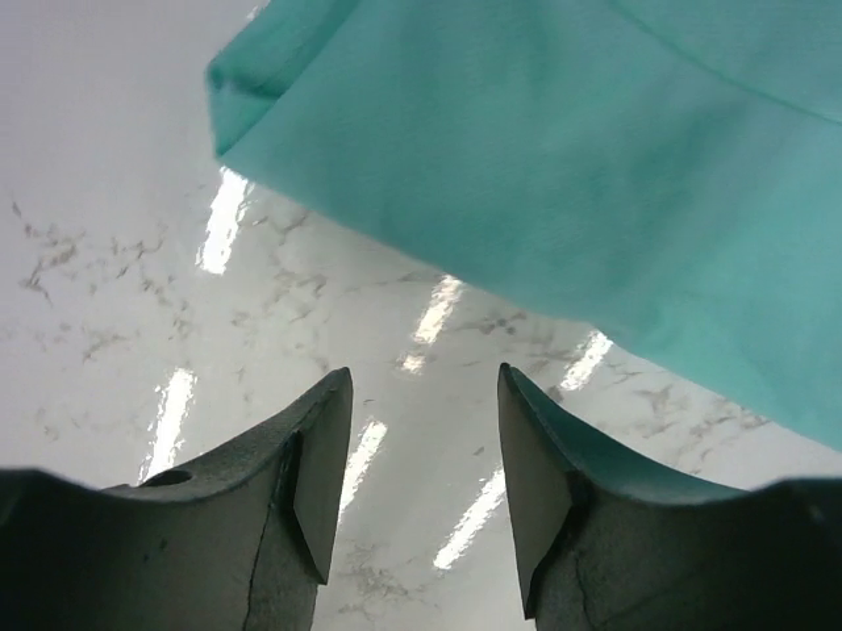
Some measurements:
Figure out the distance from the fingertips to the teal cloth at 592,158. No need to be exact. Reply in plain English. Close to 88 mm.
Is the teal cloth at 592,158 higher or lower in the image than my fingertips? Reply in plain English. In the image, the teal cloth at 592,158 appears higher than the fingertips.
